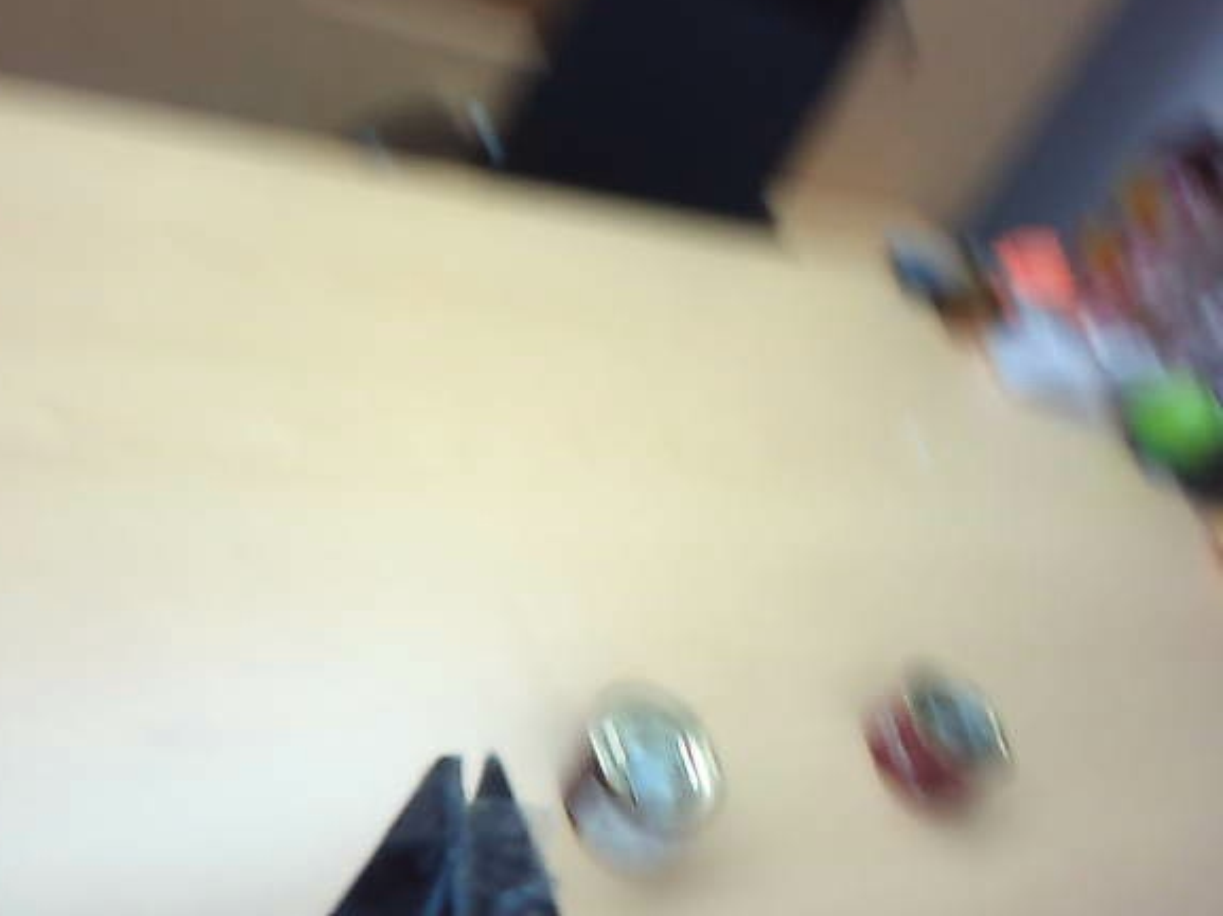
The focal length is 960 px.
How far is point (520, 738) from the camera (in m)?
0.405
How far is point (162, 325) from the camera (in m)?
0.543
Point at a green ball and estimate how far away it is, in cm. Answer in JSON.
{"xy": [1173, 416], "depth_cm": 94.3}
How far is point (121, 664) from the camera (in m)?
0.365
